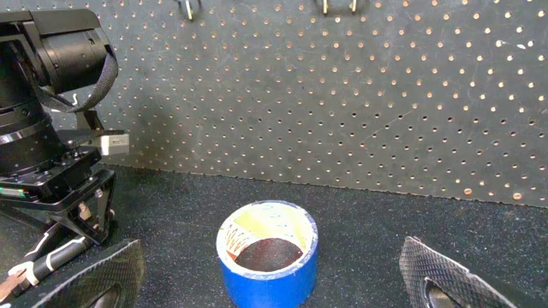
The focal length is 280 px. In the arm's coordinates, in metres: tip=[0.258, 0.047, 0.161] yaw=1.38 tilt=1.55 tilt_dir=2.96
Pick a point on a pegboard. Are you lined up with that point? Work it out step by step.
Pegboard: at (379, 98)
Spot straight below the gripper: below the image
Error right in the image ≈ 0.114 m
Error up in the image ≈ 0.238 m
Image right, in the arm's axes = (cos(yaw), sin(yaw)) = (cos(1.38), sin(1.38)) = (0.190, 0.982)
Image up, in the arm's axes = (-sin(yaw), cos(yaw)) = (-0.982, 0.190)
Move = error right × image right + error up × image up = 0.114 × (0.190, 0.982) + 0.238 × (-0.982, 0.190) = (-0.212, 0.157) m
New position = tip + move = (0.258, 0.047) + (-0.212, 0.157) = (0.046, 0.204) m
Length of the move = √((-0.212)² + 0.157²) = 0.264 m
Lined up (within 0.02 m)? 0.264 ≥ 0.02, so no
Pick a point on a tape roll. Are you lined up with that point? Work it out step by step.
Tape roll: at (267, 235)
Spot straight below the gripper: below the image
Error right in the image ≈ -0.015 m
Error up in the image ≈ 0.150 m
Image right, in the arm's axes = (cos(yaw), sin(yaw)) = (cos(1.38), sin(1.38)) = (0.190, 0.982)
Image up, in the arm's axes = (-sin(yaw), cos(yaw)) = (-0.982, 0.190)
Move = error right × image right + error up × image up = -0.015 × (0.190, 0.982) + 0.150 × (-0.982, 0.190) = (-0.150, 0.014) m
New position = tip + move = (0.258, 0.047) + (-0.150, 0.014) = (0.108, 0.061) m
Length of the move = √((-0.150)² + 0.014²) = 0.151 m
Lined up (within 0.02 m)? 0.151 ≥ 0.02, so no
